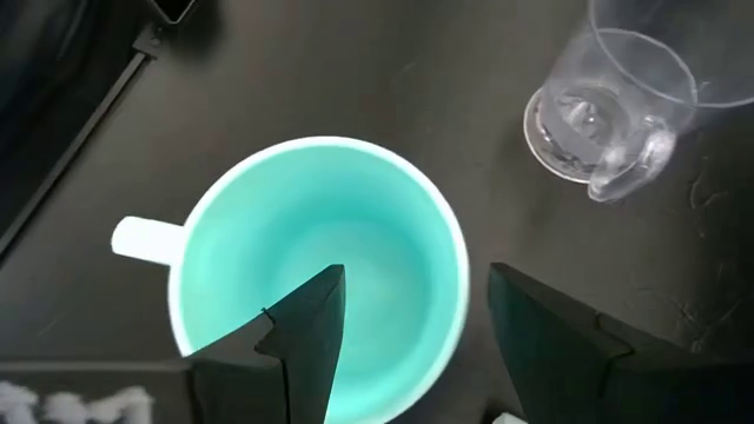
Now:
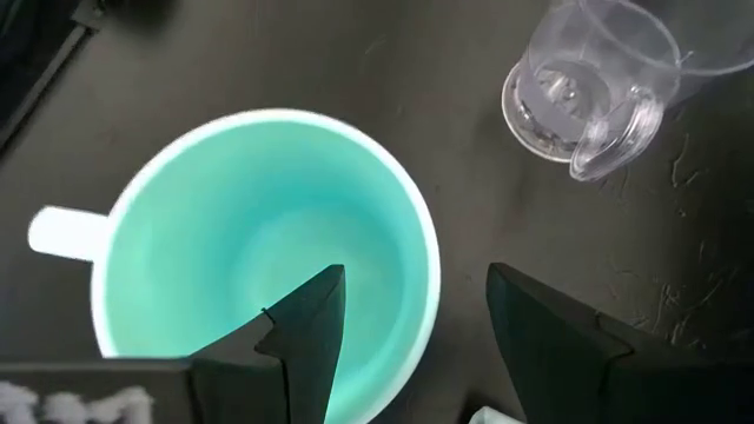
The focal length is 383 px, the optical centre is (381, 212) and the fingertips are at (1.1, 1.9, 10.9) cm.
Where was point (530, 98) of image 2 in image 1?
[551, 122]
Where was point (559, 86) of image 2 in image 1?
[579, 110]
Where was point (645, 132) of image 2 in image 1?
[658, 158]
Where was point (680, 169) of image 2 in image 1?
[698, 191]
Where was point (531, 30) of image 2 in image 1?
[552, 59]
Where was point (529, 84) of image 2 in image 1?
[550, 109]
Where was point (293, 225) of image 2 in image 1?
[329, 236]
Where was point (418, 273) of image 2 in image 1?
[449, 285]
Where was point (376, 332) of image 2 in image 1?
[402, 341]
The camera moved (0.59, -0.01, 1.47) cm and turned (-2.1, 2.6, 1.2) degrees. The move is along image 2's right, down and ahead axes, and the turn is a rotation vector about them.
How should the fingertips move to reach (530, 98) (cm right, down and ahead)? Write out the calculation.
Match in image 1: (551, 122)
Lens distortion: small
With the camera's turn undone = (551, 122) rotated by (2.1, -2.6, -1.2) degrees = (530, 106)
Parallax in y = 106 − 98 = 8 px, too small to triangulate
Depth by eye ≈ 18.1 cm
Right of the camera = (x − centre x) × depth / focal length = (530 − 381) × 18.1 / 383 = 7.0 cm
Down from the camera = (y − centre y) × depth / focal length = (98 − 212) × 18.1 / 383 = -5.4 cm
Offset = (right, down, depth) − fingertips = (7.0, -5.4, 18.1) − (1.1, 1.9, 10.9) = (5.9, -7.3, 7.2) cm
Would closing now pinch that exact spot? no
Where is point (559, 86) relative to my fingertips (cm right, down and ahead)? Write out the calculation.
Match in image 1: (579, 110)
Lens distortion: small
With the camera's turn undone = (579, 110) rotated by (2.1, -2.6, -1.2) degrees = (557, 93)
Parallax in y = 93 − 86 = 7 px, too small to triangulate
Depth by eye ≈ 17.0 cm
Right of the camera = (x − centre x) × depth / focal length = (559 − 381) × 17.0 / 383 = 7.9 cm
Down from the camera = (y − centre y) × depth / focal length = (86 − 212) × 17.0 / 383 = -5.6 cm
Offset = (right, down, depth) − fingertips = (7.9, -5.6, 17.0) − (1.1, 1.9, 10.9) = (6.8, -7.5, 6.1) cm
Would closing now pinch that exact spot? no
